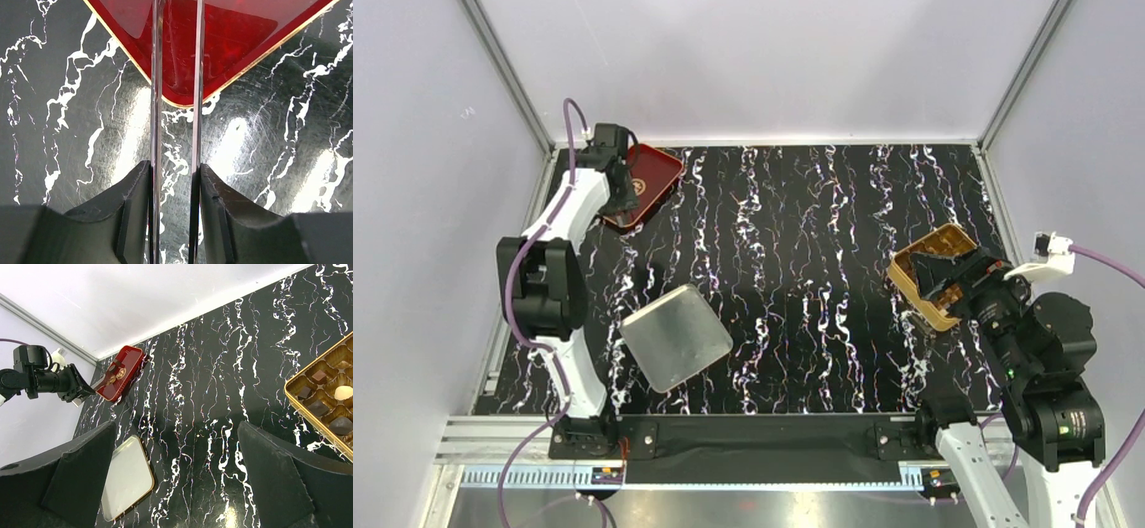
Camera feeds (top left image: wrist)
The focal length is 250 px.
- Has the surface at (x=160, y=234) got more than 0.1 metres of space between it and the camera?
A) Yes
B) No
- A
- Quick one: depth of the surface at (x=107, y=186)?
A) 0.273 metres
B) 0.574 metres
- A
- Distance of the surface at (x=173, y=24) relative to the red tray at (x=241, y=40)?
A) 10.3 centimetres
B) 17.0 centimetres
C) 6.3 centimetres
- C
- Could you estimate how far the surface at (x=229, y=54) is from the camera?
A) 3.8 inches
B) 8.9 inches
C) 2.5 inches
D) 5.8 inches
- B
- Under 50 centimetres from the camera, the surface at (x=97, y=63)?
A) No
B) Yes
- B
